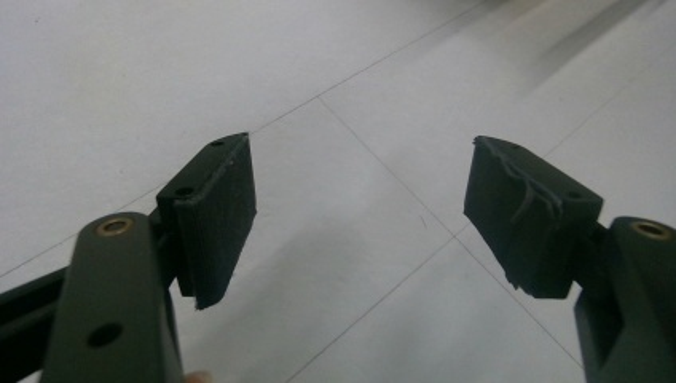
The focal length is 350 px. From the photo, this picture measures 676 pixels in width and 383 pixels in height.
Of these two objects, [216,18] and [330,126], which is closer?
[330,126]

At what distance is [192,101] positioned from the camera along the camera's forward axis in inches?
6.56

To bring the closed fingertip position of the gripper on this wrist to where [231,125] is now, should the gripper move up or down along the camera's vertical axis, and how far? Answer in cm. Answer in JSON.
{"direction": "up", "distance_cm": 2.6}

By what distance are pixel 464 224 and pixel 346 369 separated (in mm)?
73

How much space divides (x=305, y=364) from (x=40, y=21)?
227mm

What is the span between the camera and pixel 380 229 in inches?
5.52

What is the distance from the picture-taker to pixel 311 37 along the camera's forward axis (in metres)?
0.192

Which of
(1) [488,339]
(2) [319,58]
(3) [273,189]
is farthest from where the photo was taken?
(2) [319,58]

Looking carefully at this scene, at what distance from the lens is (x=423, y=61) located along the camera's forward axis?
0.186 metres

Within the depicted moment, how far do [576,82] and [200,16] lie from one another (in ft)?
0.689

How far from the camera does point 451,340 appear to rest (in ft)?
0.399

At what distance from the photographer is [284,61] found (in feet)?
0.597

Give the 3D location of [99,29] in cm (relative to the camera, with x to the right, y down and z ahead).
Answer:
(-13.0, -8.9, 18.8)

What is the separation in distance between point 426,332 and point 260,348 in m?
0.058

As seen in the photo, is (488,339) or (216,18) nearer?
(488,339)

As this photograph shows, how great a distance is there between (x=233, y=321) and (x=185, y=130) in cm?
8.9

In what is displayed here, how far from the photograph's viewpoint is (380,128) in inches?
6.46

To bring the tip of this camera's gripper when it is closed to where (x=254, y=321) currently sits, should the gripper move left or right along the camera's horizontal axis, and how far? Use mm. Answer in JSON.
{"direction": "left", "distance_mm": 34}

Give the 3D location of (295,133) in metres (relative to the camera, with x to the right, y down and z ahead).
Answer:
(-0.020, -0.027, 0.161)

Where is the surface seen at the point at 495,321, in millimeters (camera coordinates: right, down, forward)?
(57, 47, 126)

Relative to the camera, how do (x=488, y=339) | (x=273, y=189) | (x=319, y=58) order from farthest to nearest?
(x=319, y=58), (x=273, y=189), (x=488, y=339)

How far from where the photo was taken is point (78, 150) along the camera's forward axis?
0.151m

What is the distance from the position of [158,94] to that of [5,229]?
0.082 m

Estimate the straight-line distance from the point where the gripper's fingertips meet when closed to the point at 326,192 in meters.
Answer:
0.041

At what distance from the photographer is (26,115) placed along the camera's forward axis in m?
0.159

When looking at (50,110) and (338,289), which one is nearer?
(338,289)

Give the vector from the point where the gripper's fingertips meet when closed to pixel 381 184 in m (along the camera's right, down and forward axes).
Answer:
(0.014, 0.001, 0.042)
